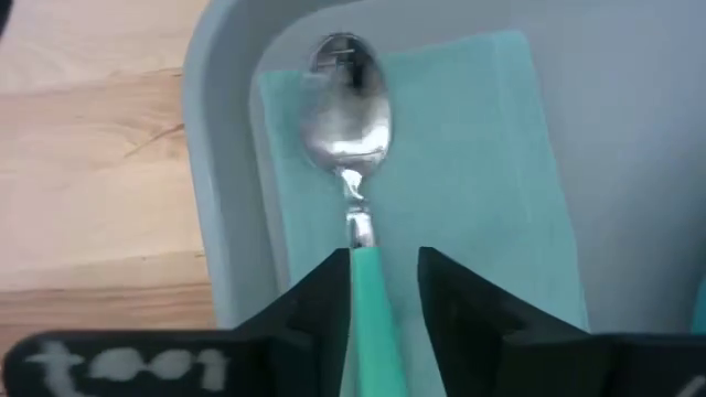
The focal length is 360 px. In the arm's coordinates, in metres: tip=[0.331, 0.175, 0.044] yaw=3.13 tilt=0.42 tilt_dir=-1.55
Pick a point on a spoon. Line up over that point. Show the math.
Spoon: pixel (351, 122)
Spot straight below the gripper: (383, 256)
Error right in the picture ≈ -0.013 m
Error up in the picture ≈ 0.053 m
Picture right, in the arm's axes = (cos(yaw), sin(yaw)) = (cos(3.13), sin(3.13)) = (-1.000, 0.012)
Picture up, in the arm's axes = (-sin(yaw), cos(yaw)) = (-0.012, -1.000)
Move = error right × picture right + error up × picture up = -0.013 × (-1.000, 0.012) + 0.053 × (-0.012, -1.000) = (0.012, -0.053) m
New position = tip + move = (0.331, 0.175) + (0.012, -0.053) = (0.343, 0.122) m
Distance to move = √(0.012² + (-0.053)²) = 0.054 m
Lined up before moving (within 0.02 m)? 0.054 ≥ 0.02, so no
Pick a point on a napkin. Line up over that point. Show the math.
Napkin: pixel (463, 165)
Spot straight below the gripper: (383, 256)
Error right in the picture ≈ 0.036 m
Error up in the picture ≈ 0.037 m
Picture right, in the arm's axes = (cos(yaw), sin(yaw)) = (cos(3.13), sin(3.13)) = (-1.000, 0.012)
Picture up, in the arm's axes = (-sin(yaw), cos(yaw)) = (-0.012, -1.000)
Move = error right × picture right + error up × picture up = 0.036 × (-1.000, 0.012) + 0.037 × (-0.012, -1.000) = (-0.036, -0.037) m
New position = tip + move = (0.331, 0.175) + (-0.036, -0.037) = (0.295, 0.138) m
Distance to move = √((-0.036)² + (-0.037)²) = 0.052 m
Lined up before moving (within 0.02 m)? 0.052 ≥ 0.02, so no
